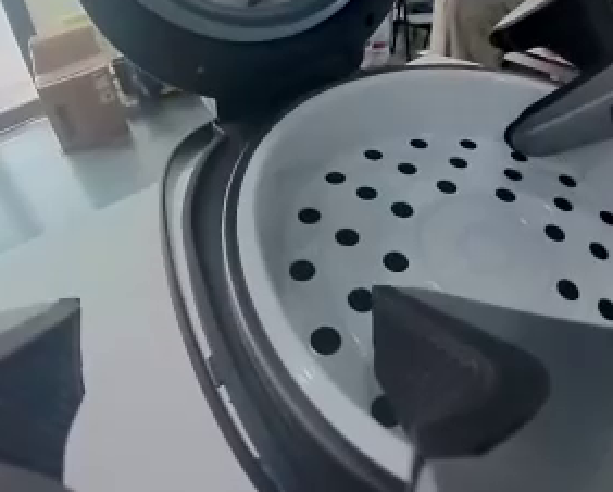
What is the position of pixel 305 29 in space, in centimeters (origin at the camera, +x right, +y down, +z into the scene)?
(0.4, -9.9, 13.2)

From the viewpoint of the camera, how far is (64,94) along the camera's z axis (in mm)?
1417

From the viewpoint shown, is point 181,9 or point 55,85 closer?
point 181,9

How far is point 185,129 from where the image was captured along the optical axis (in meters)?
1.85

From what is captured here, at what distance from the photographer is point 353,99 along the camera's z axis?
0.15 m

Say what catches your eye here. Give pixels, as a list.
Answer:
- tray (501, 220)

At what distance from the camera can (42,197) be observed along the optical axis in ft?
4.87

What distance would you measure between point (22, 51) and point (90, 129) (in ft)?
3.38

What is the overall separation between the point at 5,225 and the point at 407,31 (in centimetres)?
381.2

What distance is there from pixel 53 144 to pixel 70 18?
1.05m

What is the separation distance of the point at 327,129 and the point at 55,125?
83.28 inches

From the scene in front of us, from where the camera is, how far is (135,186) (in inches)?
62.10

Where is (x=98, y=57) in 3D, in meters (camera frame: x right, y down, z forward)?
(-1.322, -1.149, 1.570)

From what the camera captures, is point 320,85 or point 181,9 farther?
point 320,85

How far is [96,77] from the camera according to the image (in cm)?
147.1

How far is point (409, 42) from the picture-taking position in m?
3.00

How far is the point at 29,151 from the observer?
1.70 metres
